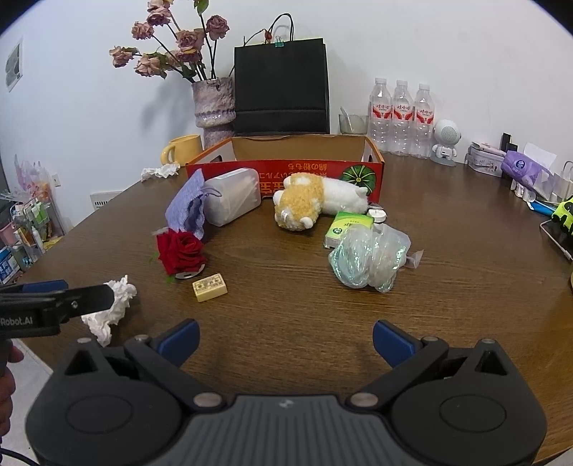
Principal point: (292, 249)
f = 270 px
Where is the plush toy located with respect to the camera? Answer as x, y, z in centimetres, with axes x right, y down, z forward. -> (2.6, -7.1, 32.1)
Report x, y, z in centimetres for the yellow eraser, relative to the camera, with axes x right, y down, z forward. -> (-7.6, 2.8, 25.2)
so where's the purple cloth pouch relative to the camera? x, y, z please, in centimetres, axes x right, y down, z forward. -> (-12.9, -6.4, 31.9)
